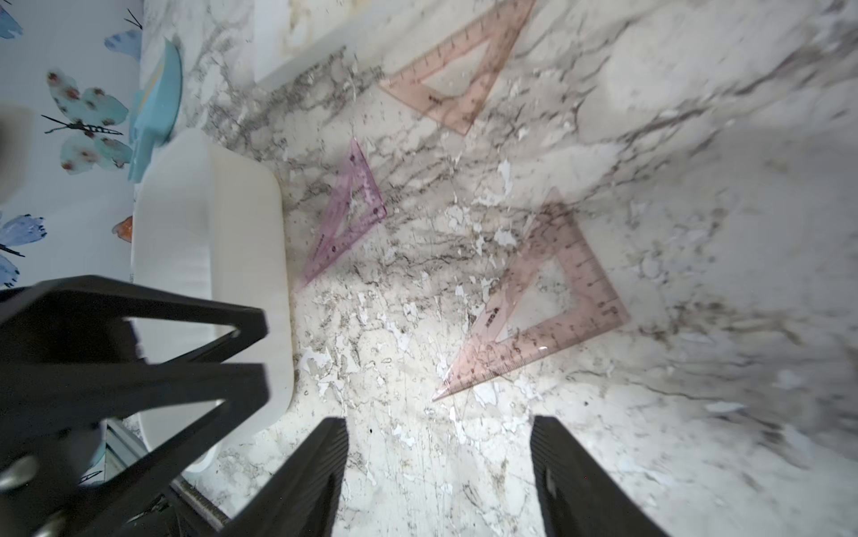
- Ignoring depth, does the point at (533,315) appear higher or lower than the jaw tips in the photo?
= higher
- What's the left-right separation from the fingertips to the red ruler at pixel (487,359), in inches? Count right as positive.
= 1.2
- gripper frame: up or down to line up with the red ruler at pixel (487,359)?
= down
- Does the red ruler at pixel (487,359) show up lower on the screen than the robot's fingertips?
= no
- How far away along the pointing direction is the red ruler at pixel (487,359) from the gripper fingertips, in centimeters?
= 6.9
